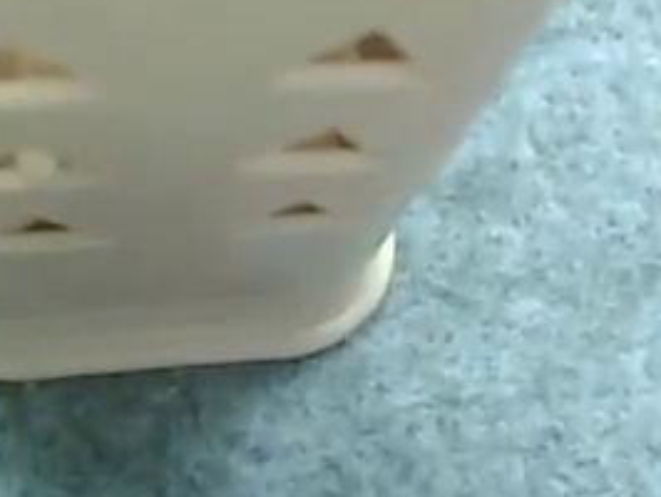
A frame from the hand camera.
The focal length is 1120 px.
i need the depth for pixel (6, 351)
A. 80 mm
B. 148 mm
B. 148 mm
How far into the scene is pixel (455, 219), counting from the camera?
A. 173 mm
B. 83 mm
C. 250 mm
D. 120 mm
A. 173 mm
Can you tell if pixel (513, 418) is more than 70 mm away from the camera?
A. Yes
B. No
A. Yes
